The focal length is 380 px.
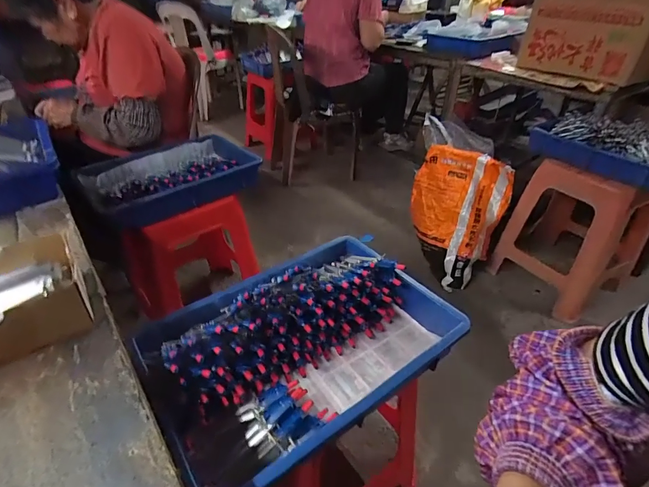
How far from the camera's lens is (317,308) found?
56.2 centimetres

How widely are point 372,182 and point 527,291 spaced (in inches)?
38.24

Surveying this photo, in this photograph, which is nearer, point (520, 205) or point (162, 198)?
point (162, 198)

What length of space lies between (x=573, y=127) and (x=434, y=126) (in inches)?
17.98

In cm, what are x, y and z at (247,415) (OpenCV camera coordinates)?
(-10.2, 22.6, 49.7)

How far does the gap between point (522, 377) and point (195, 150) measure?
1.022m

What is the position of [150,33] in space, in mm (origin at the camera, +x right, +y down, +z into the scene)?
(-452, -543, 971)

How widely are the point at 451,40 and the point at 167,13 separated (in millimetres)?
1570

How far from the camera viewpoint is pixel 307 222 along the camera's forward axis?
68.68 inches

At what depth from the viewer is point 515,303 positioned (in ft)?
4.590

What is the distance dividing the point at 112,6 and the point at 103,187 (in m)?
0.445

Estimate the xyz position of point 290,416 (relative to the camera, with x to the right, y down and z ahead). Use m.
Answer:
(-0.043, 0.216, 0.474)

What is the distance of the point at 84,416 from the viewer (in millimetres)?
357

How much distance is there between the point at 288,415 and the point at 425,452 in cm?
61.2

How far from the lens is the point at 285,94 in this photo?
5.808 ft

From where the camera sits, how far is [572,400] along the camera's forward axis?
331 millimetres

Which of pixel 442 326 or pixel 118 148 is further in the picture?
pixel 118 148

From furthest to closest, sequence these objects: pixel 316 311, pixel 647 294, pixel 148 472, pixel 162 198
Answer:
pixel 647 294 → pixel 162 198 → pixel 316 311 → pixel 148 472

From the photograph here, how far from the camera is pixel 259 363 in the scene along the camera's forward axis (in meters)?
0.527

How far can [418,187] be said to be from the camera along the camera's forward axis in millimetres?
1441

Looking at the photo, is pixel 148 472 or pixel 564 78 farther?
pixel 564 78

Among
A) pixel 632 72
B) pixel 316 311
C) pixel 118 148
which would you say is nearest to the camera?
pixel 316 311

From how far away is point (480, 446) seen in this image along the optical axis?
355 mm
